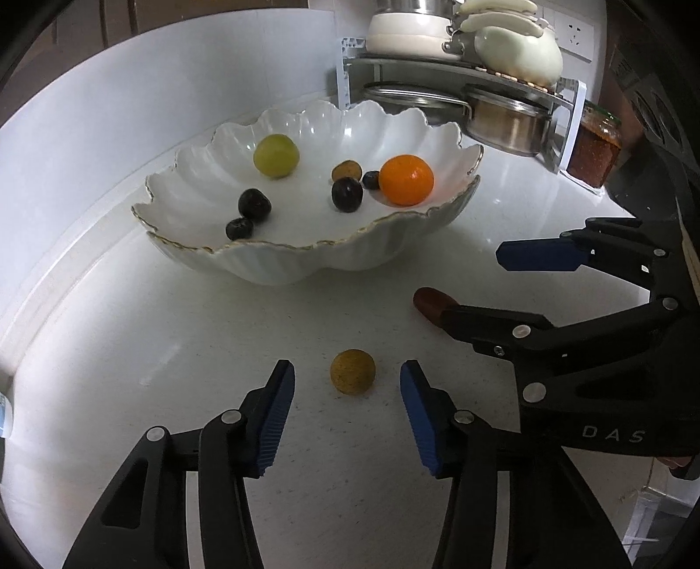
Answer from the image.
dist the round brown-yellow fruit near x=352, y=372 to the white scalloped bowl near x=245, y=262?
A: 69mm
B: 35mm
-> A
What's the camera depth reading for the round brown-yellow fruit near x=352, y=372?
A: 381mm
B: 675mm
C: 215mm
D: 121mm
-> D
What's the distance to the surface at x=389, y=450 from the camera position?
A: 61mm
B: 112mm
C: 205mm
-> B
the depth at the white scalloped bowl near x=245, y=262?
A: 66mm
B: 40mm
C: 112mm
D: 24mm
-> C
